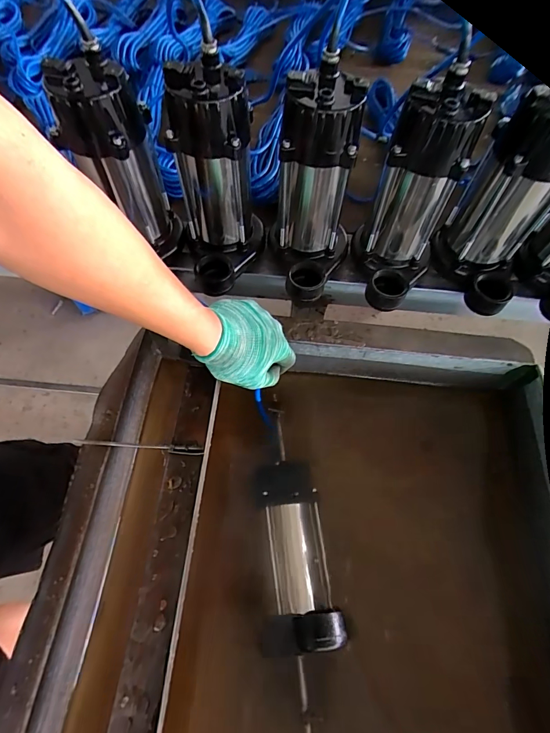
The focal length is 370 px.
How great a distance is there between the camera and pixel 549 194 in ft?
1.478

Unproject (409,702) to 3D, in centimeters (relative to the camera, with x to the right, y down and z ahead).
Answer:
(16.9, 42.2, 46.2)

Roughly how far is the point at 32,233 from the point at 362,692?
0.627 m

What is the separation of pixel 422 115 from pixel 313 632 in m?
0.579

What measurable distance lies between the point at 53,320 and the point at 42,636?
1406 mm

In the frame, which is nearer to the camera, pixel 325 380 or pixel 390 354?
pixel 390 354

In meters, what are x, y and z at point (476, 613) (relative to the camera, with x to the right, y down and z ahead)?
(0.269, 0.330, 0.491)

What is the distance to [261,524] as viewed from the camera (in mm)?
531

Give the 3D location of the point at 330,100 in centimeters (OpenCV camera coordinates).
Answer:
(5.8, -27.9, 38.7)

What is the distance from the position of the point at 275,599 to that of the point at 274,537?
74mm

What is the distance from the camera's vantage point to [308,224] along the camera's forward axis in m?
0.546

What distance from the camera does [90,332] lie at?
4.772ft

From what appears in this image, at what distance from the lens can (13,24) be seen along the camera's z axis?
833mm

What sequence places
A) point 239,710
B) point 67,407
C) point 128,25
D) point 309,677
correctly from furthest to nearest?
point 67,407, point 128,25, point 309,677, point 239,710

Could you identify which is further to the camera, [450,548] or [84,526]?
[450,548]

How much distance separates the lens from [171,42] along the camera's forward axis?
0.792 m

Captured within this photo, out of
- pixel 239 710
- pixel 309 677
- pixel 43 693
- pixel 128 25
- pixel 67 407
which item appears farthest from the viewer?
pixel 67 407

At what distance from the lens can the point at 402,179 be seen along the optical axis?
1.471 ft

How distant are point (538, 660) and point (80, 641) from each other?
52.9 centimetres

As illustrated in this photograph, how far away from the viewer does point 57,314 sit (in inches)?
59.13

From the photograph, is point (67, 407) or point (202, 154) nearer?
point (202, 154)

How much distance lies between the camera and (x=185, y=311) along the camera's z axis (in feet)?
1.163
